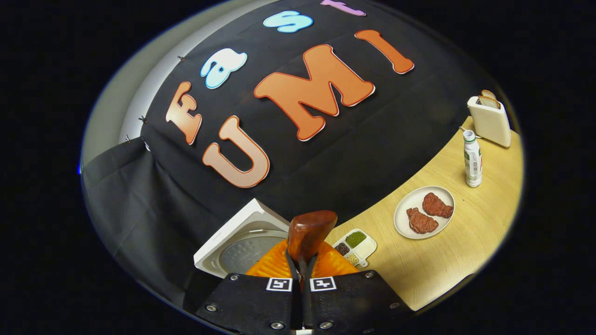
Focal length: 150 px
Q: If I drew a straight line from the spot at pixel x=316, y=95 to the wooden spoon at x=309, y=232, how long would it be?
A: Around 50.9 cm.
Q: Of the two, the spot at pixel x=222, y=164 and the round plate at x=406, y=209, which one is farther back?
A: The spot at pixel x=222, y=164 is the farther one.
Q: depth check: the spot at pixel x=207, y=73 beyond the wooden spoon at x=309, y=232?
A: Yes.
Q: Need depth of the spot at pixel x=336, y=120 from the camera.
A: 49.1 cm, roughly.
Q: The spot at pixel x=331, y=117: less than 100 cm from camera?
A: Yes.
